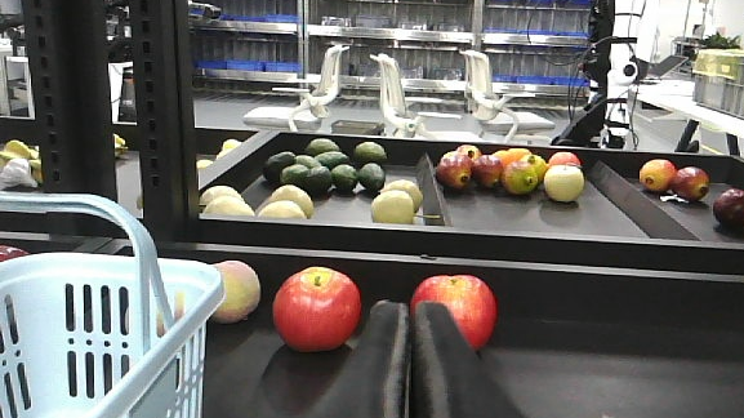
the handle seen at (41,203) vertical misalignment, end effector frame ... down 0.08 m
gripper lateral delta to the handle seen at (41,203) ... left 0.22 m
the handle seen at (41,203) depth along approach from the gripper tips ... 0.27 m
